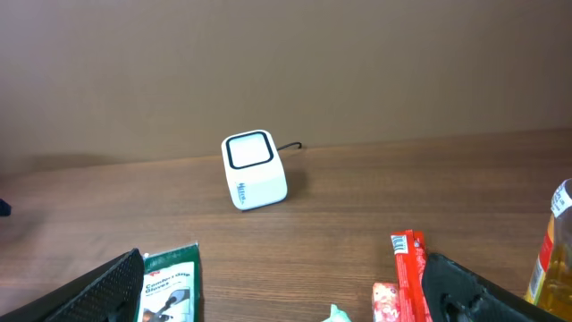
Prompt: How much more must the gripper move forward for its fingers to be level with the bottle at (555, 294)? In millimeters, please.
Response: 65 mm ahead.

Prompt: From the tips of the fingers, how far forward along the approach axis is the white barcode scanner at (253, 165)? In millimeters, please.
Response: Approximately 343 mm.

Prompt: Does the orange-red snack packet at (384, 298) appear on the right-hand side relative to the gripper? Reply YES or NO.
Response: YES

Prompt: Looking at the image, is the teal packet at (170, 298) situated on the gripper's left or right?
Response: Pretty sure it's left.

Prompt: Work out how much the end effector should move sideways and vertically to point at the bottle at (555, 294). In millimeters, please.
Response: Just 178 mm to the right and 88 mm down.

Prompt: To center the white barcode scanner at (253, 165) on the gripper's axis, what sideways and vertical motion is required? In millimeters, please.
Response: The alignment correction needed for the white barcode scanner at (253, 165) in the end effector's frame is 49 mm to the left and 126 mm down.

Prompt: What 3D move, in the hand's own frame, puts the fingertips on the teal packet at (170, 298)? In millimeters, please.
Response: In the gripper's frame, the offset from the fingertips to the teal packet at (170, 298) is 125 mm to the left, 198 mm down and 152 mm forward.

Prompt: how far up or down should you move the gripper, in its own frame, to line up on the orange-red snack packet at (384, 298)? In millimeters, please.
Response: Looks like 146 mm down.

